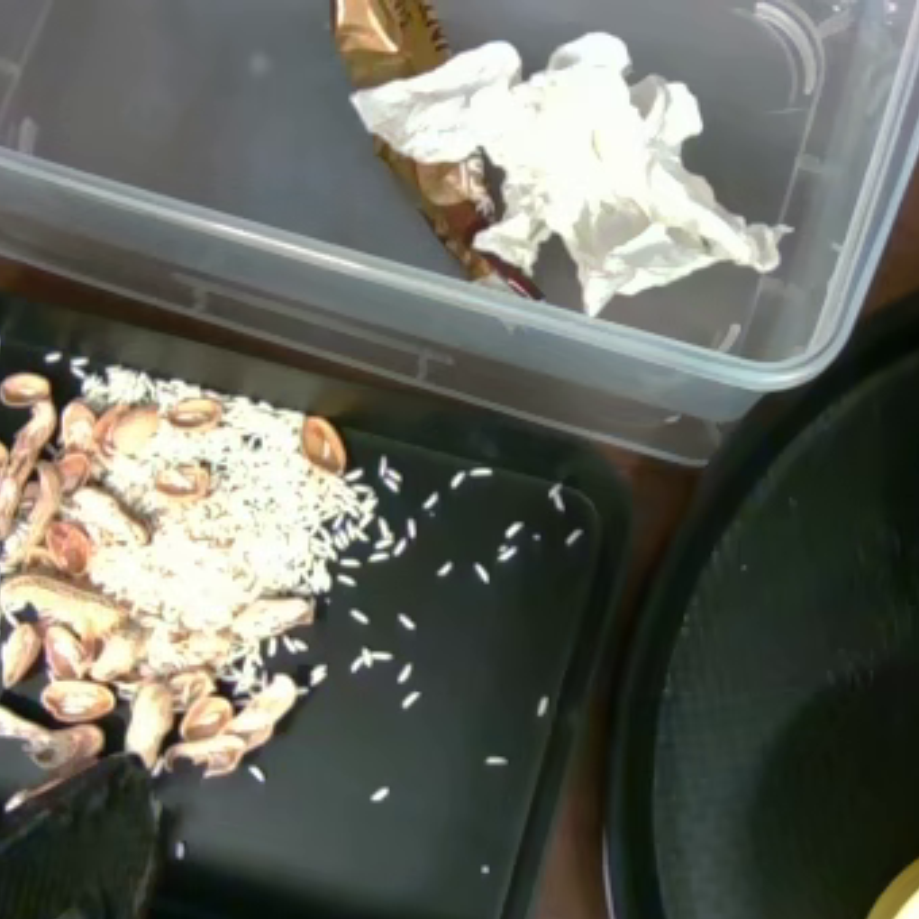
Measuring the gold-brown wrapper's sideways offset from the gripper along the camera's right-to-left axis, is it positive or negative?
positive

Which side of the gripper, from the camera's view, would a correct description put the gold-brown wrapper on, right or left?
left

